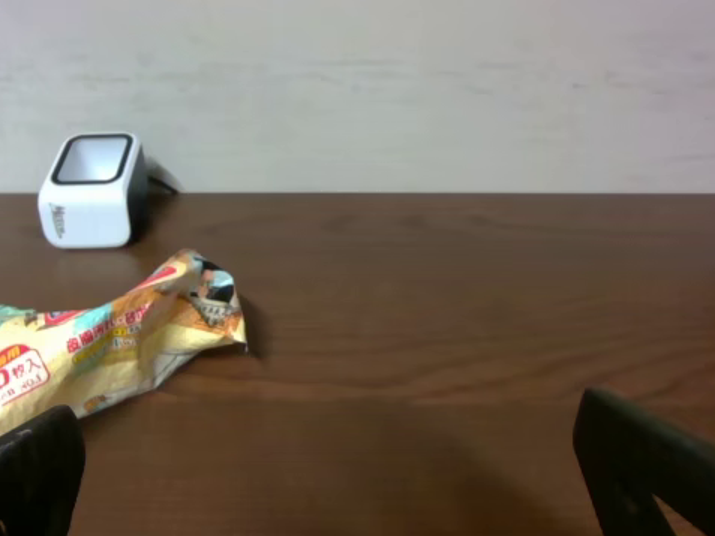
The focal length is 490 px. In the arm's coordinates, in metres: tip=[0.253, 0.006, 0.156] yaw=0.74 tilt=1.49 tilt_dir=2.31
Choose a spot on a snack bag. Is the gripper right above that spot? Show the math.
Snack bag: at (29, 363)
Going straight down, the gripper lands: below the image
Error right in the image: about -0.154 m
Error up in the image: about 0.130 m
Image right, in the arm's axes = (cos(yaw), sin(yaw)) = (cos(0.74), sin(0.74)) = (0.738, 0.674)
Image up, in the arm's axes = (-sin(yaw), cos(yaw)) = (-0.674, 0.738)
Move = error right * image right + error up * image up = -0.154 * (0.738, 0.674) + 0.130 * (-0.674, 0.738) = (-0.201, -0.008) m
New position = tip + move = (0.253, 0.006) + (-0.201, -0.008) = (0.052, -0.002) m
Length of the move = sqrt((-0.201)^2 + (-0.008)^2) = 0.201 m
Lined up (within 0.02 m)? 0.201 >= 0.02, so no
